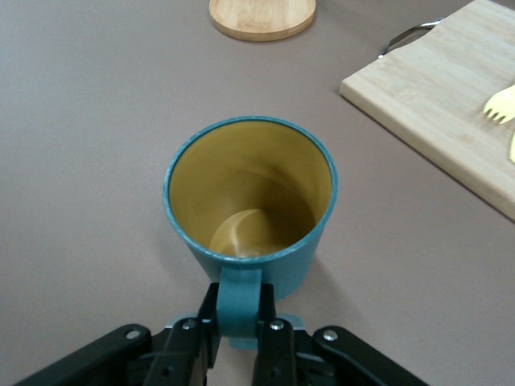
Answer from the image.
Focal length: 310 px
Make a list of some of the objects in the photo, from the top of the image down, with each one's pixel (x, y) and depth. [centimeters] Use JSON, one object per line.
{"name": "wooden cutting board", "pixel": [249, 20], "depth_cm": 38.3}
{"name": "wooden cutting board", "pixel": [431, 92], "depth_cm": 29.6}

